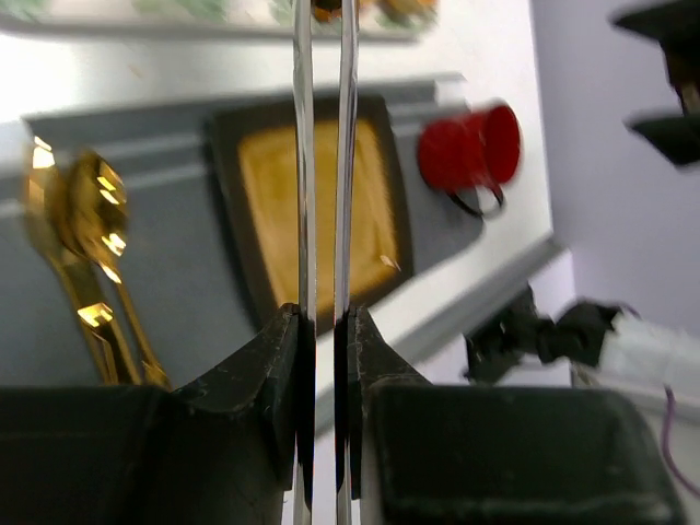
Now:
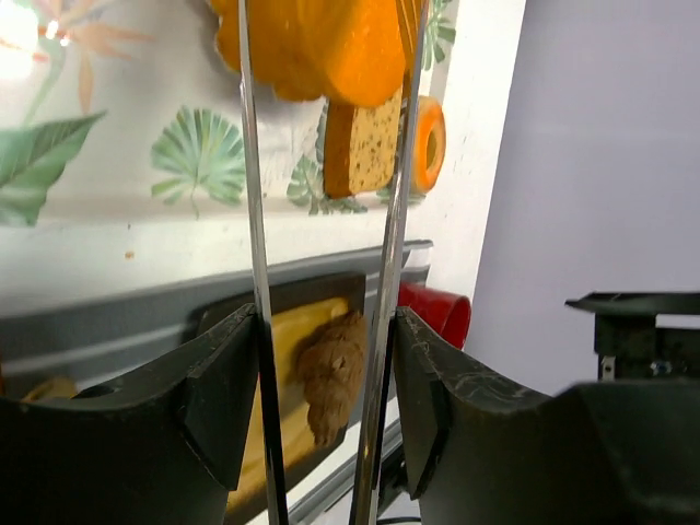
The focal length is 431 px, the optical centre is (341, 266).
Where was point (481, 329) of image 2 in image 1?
[567, 190]
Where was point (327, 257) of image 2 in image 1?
[338, 86]
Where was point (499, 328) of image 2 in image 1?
[586, 181]
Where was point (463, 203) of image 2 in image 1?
[494, 42]
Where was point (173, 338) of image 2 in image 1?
[196, 148]
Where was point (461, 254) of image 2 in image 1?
[509, 99]
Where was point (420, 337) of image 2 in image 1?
on the gripper
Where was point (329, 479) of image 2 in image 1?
[417, 330]
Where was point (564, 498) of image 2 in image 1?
on the gripper
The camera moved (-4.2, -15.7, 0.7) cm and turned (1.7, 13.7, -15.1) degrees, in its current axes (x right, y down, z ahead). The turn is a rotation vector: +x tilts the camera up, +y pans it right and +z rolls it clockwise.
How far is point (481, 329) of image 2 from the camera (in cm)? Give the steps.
Same point in image 1: (567, 190)
Lens distortion: small
Corrected for the turn = (567, 190) rotated by (-1.7, -13.7, 15.1) degrees = (458, 252)
Disparity in y = 252 - 329 = -77 px
Pixels from centre = 252 - 266 = -14 px
Depth = (focal length × move down - pixels from centre × move ahead) / disparity = (431 × (-15.7) - (-14) × 0.7) / (-77) = (-6766.7 - (-9.8)) / (-77) = -6756.9 / (-77) = 87.8 cm
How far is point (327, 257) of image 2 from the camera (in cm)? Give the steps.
Same point in image 1: (338, 86)
Lens distortion: small
Corrected for the turn = (338, 86) rotated by (-1.7, -13.7, 15.1) degrees = (281, 90)
Disparity in y = 90 - 257 = -167 px
Pixels from centre = 90 - 266 = -176 px
Depth = (focal length × move down - pixels from centre × move ahead) / disparity = (431 × (-15.7) - (-176) × 0.7) / (-167) = (-6766.7 - (-123.2)) / (-167) = -6643.5 / (-167) = 39.8 cm
